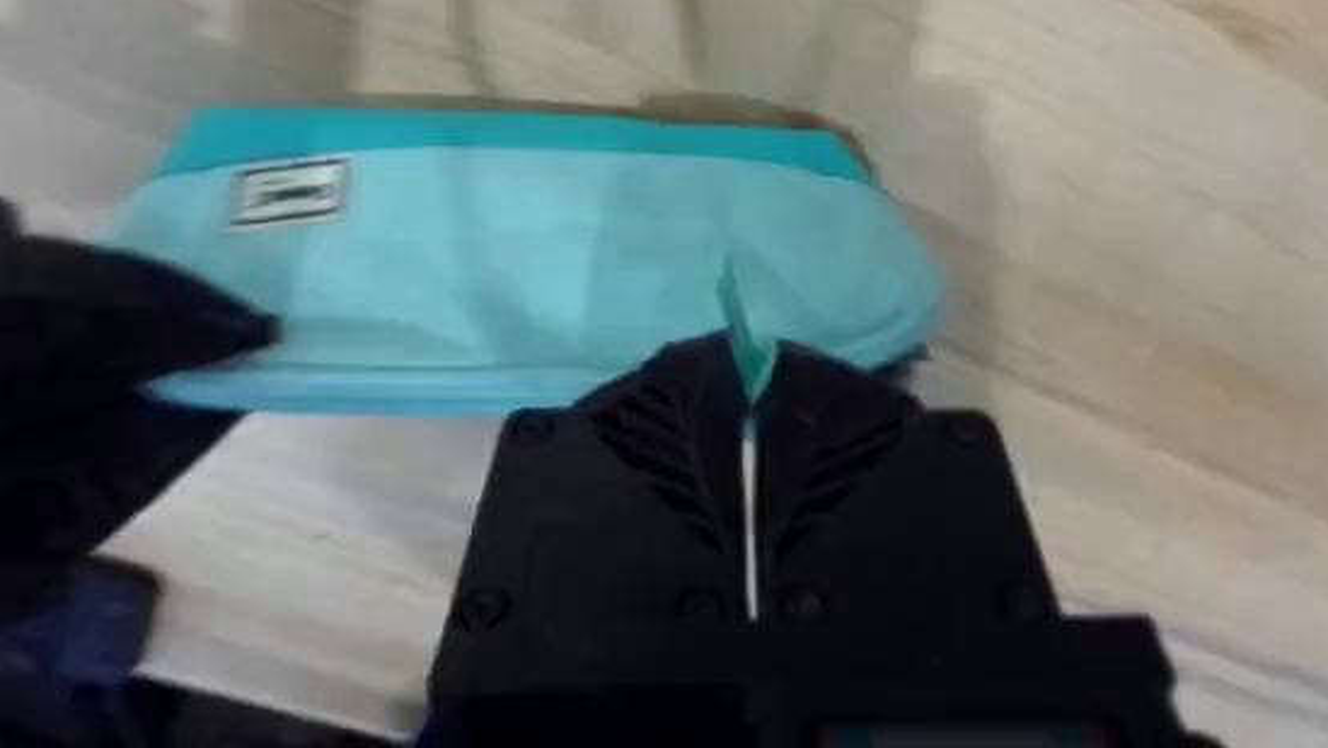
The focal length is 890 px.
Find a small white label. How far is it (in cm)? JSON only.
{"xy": [289, 192], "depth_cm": 24.7}
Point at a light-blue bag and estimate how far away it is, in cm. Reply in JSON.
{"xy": [482, 252], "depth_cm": 23.6}
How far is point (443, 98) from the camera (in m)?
0.279
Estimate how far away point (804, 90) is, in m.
0.280
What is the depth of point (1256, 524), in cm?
38.3
